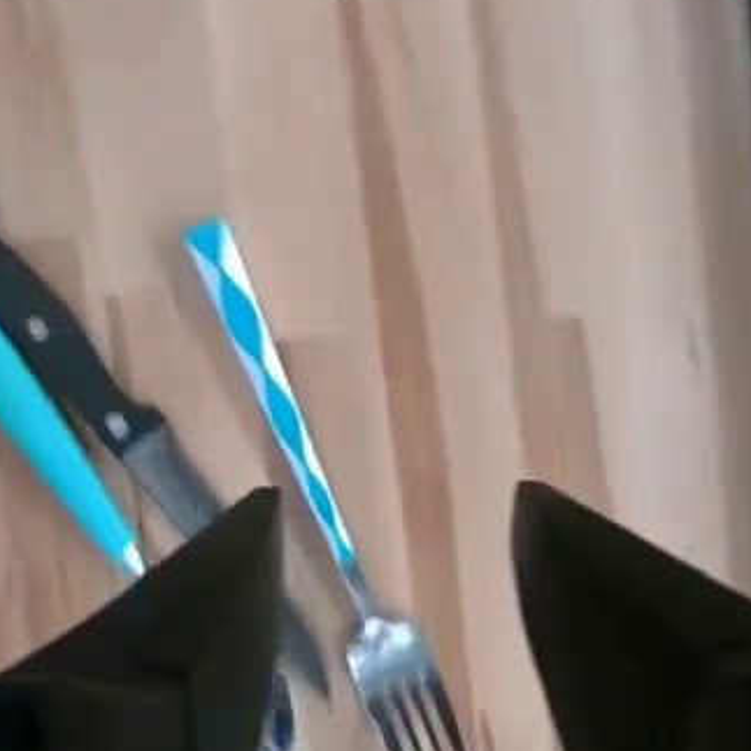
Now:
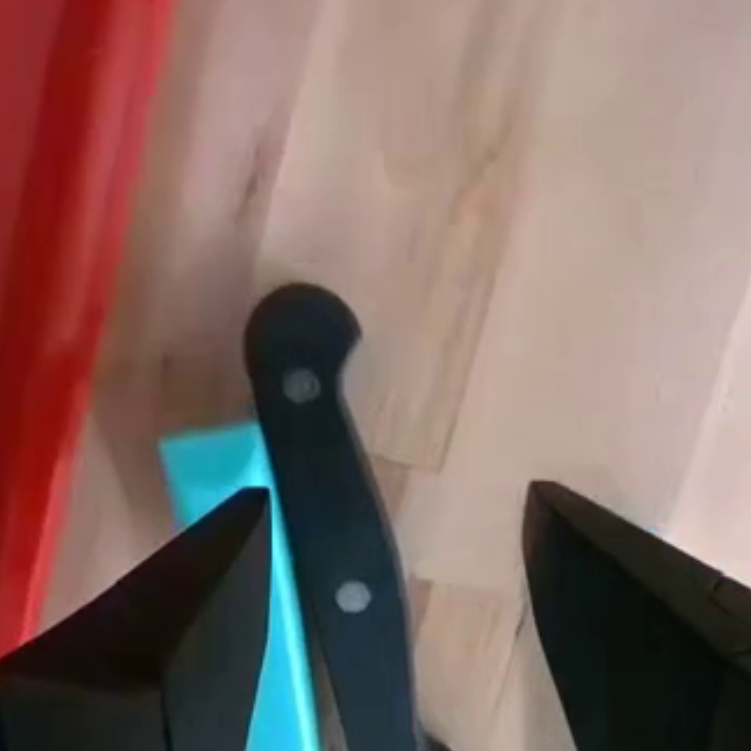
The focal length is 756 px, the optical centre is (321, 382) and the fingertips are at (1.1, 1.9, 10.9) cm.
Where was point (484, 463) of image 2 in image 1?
[114, 208]
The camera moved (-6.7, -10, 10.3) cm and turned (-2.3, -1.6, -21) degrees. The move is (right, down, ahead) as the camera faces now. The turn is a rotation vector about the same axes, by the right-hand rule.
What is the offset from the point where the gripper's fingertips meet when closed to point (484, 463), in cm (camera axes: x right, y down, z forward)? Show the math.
In image 1: (114, 208)
Lens distortion: small
Corrected for the turn = (114, 208) rotated by (2.3, 1.6, 21) degrees = (216, 118)
Parallax in y = 118 - 463 = -345 px
Pixels from centre = 118 - 382 = -264 px
Depth = (focal length × move down - pixels from centre × move ahead) / parallax = (756 × (-10) - (-264) × 10.3) / (-345) = (-7560 - (-2719.2)) / (-345) = -4840.8 / (-345) = 14.0 cm
Right of the camera = (x - centre x) × depth / focal length = (484 - 321) × 14.0 / 756 = 3.0 cm
Down from the camera = (y - centre y) × depth / focal length = (463 - 382) × 14.0 / 756 = 1.5 cm
Offset = (right, down, depth) - fingertips = (3.0, 1.5, 14.0) - (1.1, 1.9, 10.9) = (1.9, -0.4, 3.1) cm
Between the fingers? no
